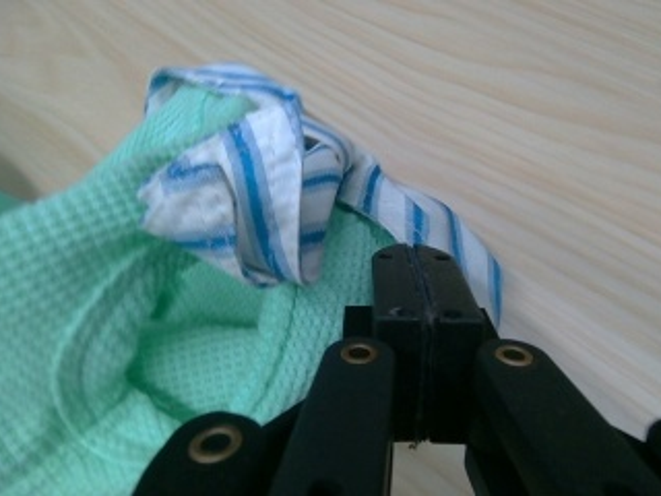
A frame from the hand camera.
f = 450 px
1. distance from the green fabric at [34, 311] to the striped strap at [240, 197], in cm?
I get 6.1 centimetres.
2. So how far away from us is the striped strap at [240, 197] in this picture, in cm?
It's 12.3 centimetres away.
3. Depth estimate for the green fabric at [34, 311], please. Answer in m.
0.123 metres or so.
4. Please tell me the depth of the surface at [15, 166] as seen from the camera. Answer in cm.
Around 18.9 centimetres.
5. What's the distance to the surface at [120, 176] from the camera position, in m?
Approximately 0.110 metres.
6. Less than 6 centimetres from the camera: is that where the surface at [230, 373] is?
No
